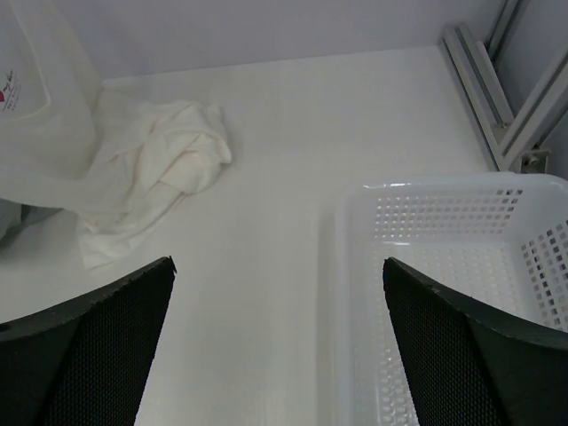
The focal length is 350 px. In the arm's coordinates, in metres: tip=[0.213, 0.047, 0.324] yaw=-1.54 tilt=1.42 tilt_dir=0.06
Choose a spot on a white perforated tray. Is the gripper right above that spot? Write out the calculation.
White perforated tray: pixel (485, 234)
Going straight down, the gripper lands at: (315, 368)
Offset right in the image ≈ 0.231 m
Offset up in the image ≈ 0.155 m
Image right, in the arm's axes = (cos(yaw), sin(yaw)) = (cos(-1.54), sin(-1.54)) = (0.031, -1.000)
Image up, in the arm's axes = (-sin(yaw), cos(yaw)) = (1.000, 0.031)
Move = offset right × image right + offset up × image up = 0.231 × (0.031, -1.000) + 0.155 × (1.000, 0.031) = (0.162, -0.226) m
New position = tip + move = (0.213, 0.047) + (0.162, -0.226) = (0.375, -0.179) m
Distance to move = √(0.162² + (-0.226)²) = 0.278 m
Lined up (within 0.02 m)? 0.278 ≥ 0.02, so no
